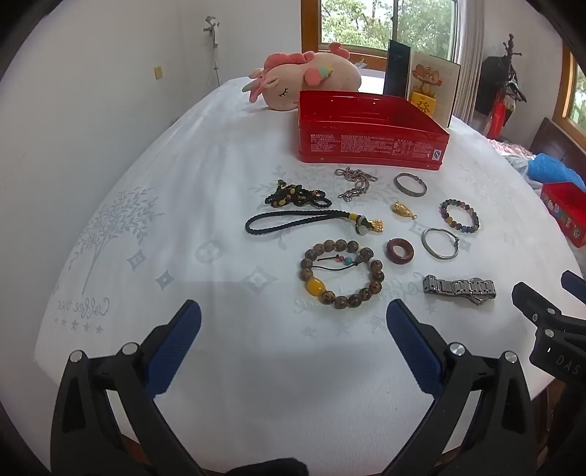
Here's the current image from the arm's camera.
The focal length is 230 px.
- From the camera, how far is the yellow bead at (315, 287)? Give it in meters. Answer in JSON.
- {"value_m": 0.19}
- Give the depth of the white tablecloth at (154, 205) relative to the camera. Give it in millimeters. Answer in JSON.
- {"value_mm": 293}
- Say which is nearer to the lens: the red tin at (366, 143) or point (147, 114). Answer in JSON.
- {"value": "red tin at (366, 143)"}
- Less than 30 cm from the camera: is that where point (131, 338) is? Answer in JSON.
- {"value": true}
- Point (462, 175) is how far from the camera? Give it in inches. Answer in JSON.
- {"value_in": 12}
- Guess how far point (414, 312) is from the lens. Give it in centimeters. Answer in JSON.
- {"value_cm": 17}
